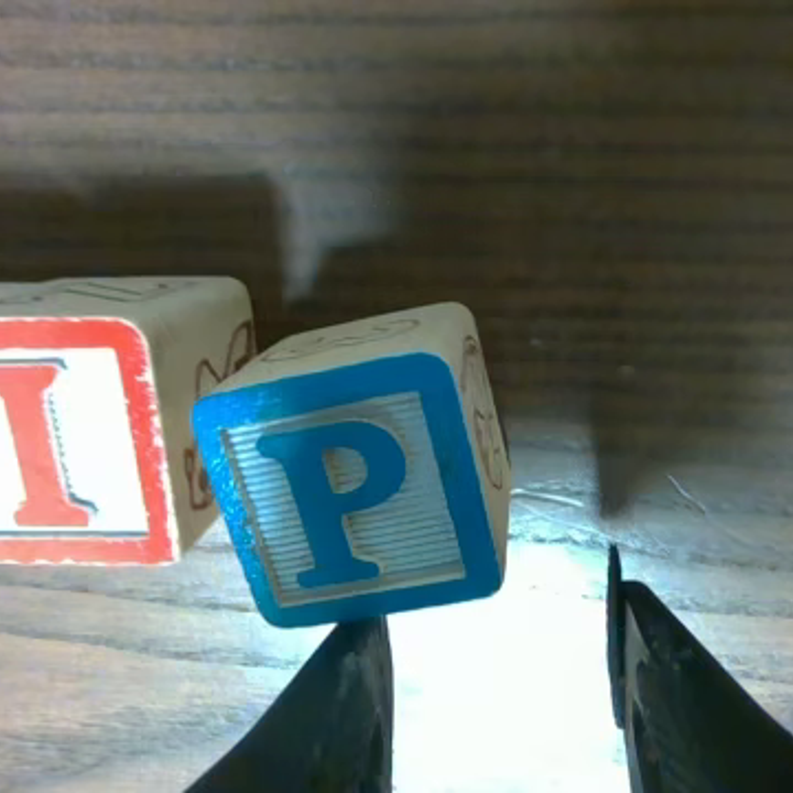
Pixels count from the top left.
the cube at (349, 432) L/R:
Left.
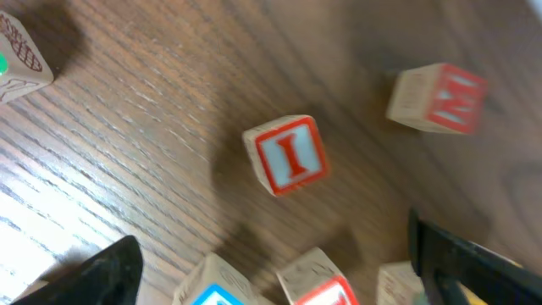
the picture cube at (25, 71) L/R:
Left.
